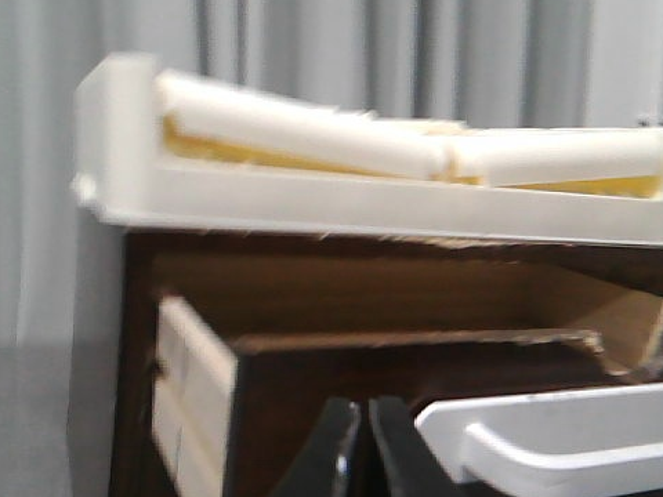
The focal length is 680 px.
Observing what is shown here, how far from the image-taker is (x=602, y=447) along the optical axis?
244mm

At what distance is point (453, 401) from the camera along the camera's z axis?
0.225 meters

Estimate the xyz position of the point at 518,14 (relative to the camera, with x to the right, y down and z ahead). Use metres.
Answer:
(0.285, -0.356, 1.033)

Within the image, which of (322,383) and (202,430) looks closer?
(322,383)

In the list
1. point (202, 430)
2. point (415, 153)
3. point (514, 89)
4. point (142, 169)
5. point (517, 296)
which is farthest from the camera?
point (514, 89)

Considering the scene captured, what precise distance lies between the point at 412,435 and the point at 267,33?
0.809m

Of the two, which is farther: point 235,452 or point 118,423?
point 118,423

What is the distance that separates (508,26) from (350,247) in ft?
2.724

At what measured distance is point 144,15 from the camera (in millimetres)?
790

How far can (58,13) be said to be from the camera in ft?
2.504

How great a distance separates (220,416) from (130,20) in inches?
27.03

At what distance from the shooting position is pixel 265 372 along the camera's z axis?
19.6cm

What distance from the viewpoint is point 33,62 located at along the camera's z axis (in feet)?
2.506

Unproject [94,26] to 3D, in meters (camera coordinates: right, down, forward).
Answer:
(-0.262, -0.246, 0.778)

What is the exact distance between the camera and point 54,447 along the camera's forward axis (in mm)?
548

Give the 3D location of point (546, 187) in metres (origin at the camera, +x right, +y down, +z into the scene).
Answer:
(0.119, -0.034, 0.372)

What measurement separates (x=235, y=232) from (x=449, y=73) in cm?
75.3

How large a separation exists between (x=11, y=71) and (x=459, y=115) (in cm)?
60.3

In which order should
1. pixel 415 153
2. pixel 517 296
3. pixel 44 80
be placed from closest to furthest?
pixel 415 153 < pixel 517 296 < pixel 44 80

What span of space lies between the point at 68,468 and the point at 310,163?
0.338 m

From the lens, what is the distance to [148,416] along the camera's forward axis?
0.302 m

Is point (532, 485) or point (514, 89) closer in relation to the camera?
point (532, 485)

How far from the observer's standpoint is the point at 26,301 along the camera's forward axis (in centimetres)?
80.3
